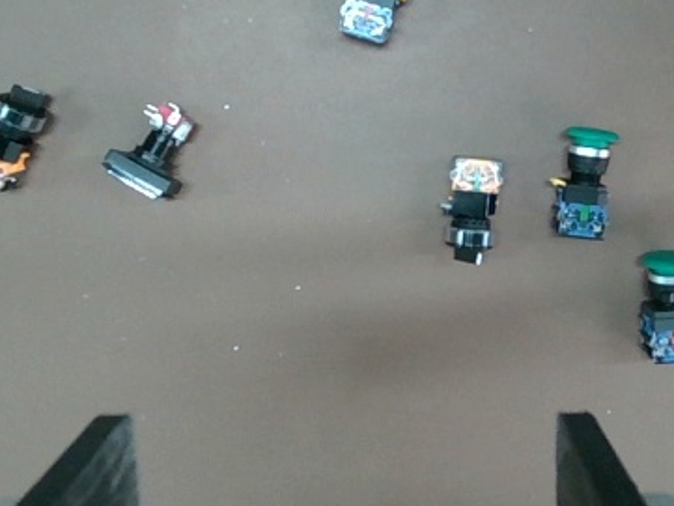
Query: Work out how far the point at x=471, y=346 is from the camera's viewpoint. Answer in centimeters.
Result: roughly 55.0 cm
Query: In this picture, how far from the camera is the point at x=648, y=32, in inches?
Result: roughly 19.3 in
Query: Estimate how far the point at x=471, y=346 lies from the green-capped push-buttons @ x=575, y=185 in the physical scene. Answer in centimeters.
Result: roughly 14.5 cm
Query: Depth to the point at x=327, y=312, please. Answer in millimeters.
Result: roughly 556 mm
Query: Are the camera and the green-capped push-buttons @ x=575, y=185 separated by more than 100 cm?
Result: nope
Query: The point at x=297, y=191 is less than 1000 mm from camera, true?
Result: yep
